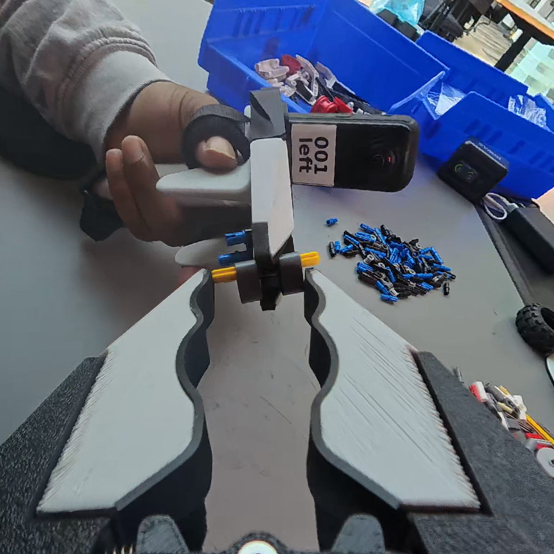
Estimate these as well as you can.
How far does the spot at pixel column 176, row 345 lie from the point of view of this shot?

9.4 centimeters

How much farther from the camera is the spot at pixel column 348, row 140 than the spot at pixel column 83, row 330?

3.5 centimeters

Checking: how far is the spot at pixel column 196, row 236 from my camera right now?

23.0 centimeters

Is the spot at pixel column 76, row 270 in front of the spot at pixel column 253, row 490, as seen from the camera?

no

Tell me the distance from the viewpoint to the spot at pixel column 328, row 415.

7.7 centimeters

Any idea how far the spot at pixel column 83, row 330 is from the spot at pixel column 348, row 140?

20.2 centimeters

